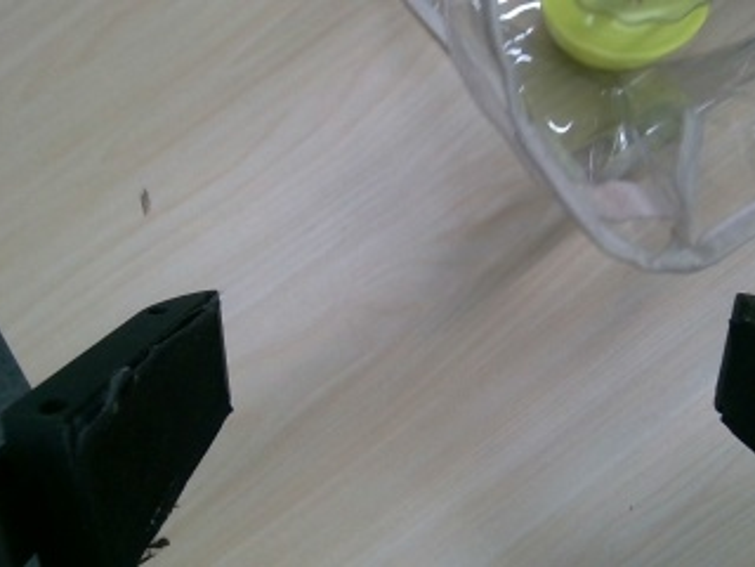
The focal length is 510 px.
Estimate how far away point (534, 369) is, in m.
0.28
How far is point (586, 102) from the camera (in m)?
0.29
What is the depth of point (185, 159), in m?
0.31
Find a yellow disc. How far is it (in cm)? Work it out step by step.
Pixel: (616, 46)
Opposite edges: (549, 33), (691, 39)
Span in the image = sqrt((691 - 549)^2 + (39 - 33)^2) = 142 px
Physical span ≈ 7.1 cm
Depth = focal length * physical span / span in the image = 510 * 7.1 / 142 = 25.5 cm
